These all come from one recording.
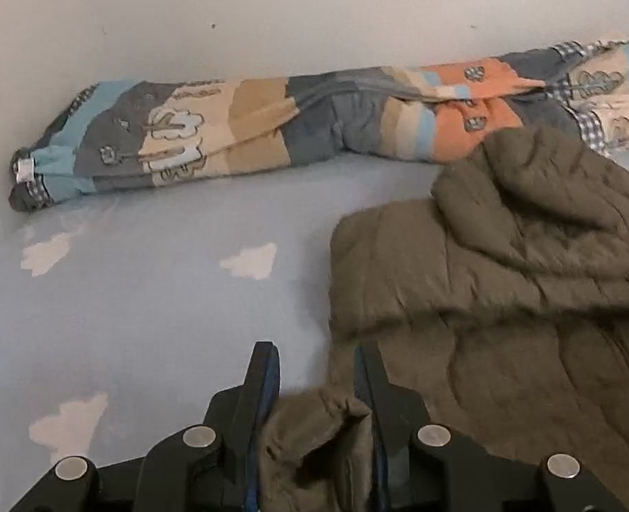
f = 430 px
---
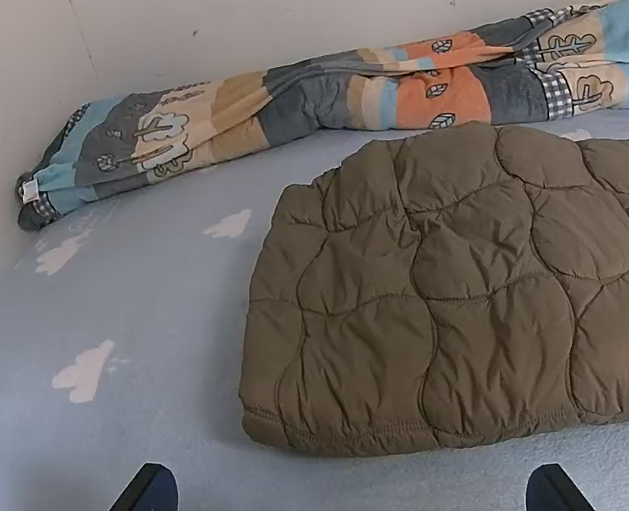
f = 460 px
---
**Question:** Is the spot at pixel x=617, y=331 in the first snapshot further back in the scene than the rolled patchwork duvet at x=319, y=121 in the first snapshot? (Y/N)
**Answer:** N

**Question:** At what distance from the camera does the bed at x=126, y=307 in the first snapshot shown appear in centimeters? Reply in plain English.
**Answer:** Roughly 49.7 cm.

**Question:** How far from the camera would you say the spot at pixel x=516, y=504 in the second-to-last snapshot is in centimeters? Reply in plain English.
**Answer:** Estimated at 6.2 cm.

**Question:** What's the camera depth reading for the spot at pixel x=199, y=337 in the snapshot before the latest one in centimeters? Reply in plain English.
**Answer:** 44.0 cm or so.

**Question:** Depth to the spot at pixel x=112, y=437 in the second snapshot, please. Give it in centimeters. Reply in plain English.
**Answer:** About 40.3 cm.

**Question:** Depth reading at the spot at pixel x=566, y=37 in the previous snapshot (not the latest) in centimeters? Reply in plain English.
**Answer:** 99.1 cm from the camera.

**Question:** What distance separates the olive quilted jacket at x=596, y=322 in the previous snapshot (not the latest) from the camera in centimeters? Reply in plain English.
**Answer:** 33.1 cm or so.

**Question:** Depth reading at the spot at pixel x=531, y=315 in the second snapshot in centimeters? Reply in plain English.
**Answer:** Close to 28.1 cm.

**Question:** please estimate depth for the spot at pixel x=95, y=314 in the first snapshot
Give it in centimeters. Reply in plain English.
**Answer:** It's about 48.9 cm away.

